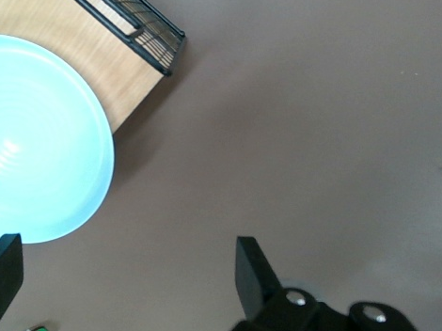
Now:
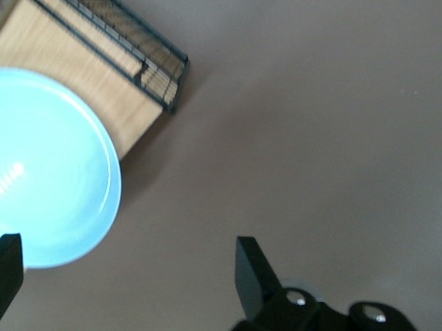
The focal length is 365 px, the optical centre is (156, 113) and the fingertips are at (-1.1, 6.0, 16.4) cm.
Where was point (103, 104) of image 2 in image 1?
[96, 75]
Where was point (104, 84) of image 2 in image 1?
[98, 52]
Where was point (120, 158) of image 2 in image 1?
[113, 131]
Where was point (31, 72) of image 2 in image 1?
[20, 39]
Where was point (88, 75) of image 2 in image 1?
[81, 44]
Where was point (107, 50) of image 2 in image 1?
[103, 12]
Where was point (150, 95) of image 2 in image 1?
[146, 59]
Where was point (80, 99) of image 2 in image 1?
[71, 68]
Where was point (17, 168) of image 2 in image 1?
[7, 146]
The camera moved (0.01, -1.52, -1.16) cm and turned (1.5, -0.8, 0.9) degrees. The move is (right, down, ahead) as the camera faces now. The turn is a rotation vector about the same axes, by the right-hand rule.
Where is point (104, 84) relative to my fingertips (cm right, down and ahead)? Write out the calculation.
In image 1: (98, 52)
Lens distortion: small
Corrected for the turn = (98, 52) rotated by (-1.5, 0.8, -0.9) degrees = (103, 63)
Parallax in y = 63 − 84 = -21 px
Pixels from centre = 63 − 113 = -50 px
Depth = (focal length × move down − pixels from centre × move ahead) / parallax = (365 × (-1.52) − (-50) × (-1.16)) / (-21) = (-554.8 − 58) / (-21) = -612.8 / (-21) = 29.2 cm
Right of the camera = (x − centre x) × depth / focal length = (104 − 156) × 29.2 / 365 = -4.2 cm
Down from the camera = (y − centre y) × depth / focal length = (84 − 113) × 29.2 / 365 = -2.3 cm
Offset = (right, down, depth) − fingertips = (-4.2, -2.3, 29.2) − (-1.1, 6.0, 16.4) = (-3.1, -8.3, 12.8) cm
Would closing now pinch that exact spot? no
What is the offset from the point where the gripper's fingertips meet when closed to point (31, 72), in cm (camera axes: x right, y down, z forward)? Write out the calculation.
In image 1: (20, 39)
Lens distortion: small
Corrected for the turn = (20, 39) rotated by (-1.5, 0.8, -0.9) degrees = (25, 51)
Parallax in y = 51 − 72 = -21 px
Pixels from centre = 51 − 113 = -62 px
Depth = (focal length × move down − pixels from centre × move ahead) / parallax = (365 × (-1.52) − (-62) × (-1.16)) / (-21) = (-554.8 − 71.92) / (-21) = -626.72 / (-21) = 29.8 cm
Right of the camera = (x − centre x) × depth / focal length = (31 − 156) × 29.8 / 365 = -10.2 cm
Down from the camera = (y − centre y) × depth / focal length = (72 − 113) × 29.8 / 365 = -3.3 cm
Offset = (right, down, depth) − fingertips = (-10.2, -3.3, 29.8) − (-1.1, 6.0, 16.4) = (-9.1, -9.3, 13.4) cm
Would closing now pinch that exact spot? no
